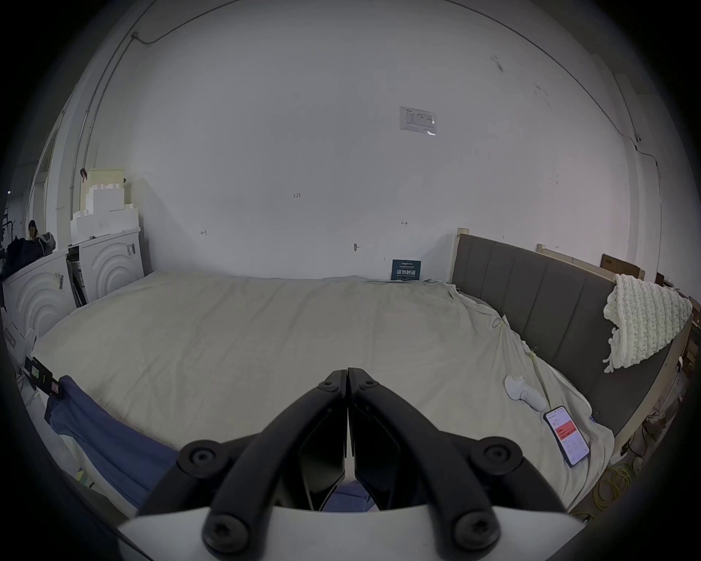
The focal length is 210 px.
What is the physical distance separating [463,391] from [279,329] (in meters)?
0.54

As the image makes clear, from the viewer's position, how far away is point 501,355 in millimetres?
464

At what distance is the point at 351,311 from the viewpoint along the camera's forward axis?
2.489ft

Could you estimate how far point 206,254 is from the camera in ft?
3.75

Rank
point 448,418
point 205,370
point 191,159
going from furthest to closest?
1. point 191,159
2. point 205,370
3. point 448,418

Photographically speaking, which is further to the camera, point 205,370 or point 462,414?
point 205,370

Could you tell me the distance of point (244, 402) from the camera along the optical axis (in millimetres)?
343

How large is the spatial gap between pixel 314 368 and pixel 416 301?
1.764ft

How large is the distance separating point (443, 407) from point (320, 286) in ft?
2.54

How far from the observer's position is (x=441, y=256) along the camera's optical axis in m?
1.19

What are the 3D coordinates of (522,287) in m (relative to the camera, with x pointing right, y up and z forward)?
(0.589, -0.021, 0.553)

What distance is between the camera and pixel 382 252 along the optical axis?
1174mm

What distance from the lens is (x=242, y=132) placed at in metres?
0.92

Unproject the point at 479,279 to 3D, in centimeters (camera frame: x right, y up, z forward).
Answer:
(58.5, 0.9, 83.0)

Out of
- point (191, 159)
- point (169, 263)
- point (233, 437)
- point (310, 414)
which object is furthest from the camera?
point (169, 263)

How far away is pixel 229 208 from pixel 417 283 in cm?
118.7

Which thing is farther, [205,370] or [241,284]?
[241,284]

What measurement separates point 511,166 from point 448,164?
1.720ft

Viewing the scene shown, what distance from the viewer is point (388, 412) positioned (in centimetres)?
6.5

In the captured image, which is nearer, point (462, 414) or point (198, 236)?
point (462, 414)

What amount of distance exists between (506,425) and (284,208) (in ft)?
4.18

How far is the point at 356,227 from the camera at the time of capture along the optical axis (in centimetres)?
112.7

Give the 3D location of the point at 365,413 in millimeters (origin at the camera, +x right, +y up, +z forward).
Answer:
(6, -54, 74)
